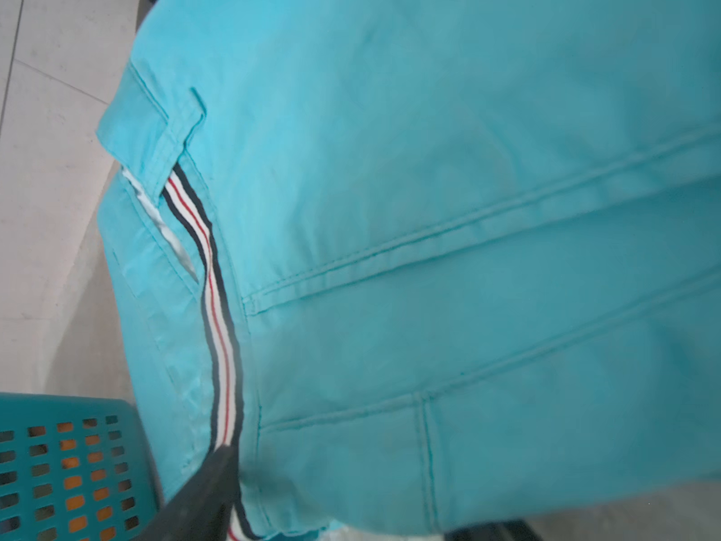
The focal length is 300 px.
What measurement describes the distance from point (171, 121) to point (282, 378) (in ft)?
0.375

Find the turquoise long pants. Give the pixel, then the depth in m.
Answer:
(477, 235), 0.076 m

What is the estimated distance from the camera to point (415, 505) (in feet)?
0.248

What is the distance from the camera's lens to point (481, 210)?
76 millimetres

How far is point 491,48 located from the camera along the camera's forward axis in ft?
0.251

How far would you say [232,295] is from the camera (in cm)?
11.9

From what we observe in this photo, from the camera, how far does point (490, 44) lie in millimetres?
77

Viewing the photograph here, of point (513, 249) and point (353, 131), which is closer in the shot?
point (513, 249)

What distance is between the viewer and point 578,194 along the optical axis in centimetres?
6.8

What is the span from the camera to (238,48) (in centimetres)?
11.3

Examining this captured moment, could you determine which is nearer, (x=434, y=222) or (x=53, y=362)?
(x=434, y=222)

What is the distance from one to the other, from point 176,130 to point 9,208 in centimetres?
30.0

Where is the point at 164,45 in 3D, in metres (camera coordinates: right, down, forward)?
(-0.082, -0.088, 0.123)

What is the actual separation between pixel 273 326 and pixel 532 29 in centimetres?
10.6

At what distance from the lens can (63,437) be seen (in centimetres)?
16.8

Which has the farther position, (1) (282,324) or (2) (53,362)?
(2) (53,362)

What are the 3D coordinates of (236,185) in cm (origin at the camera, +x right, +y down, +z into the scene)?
(-5.0, -3.2, 11.8)

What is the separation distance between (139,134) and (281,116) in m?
0.083
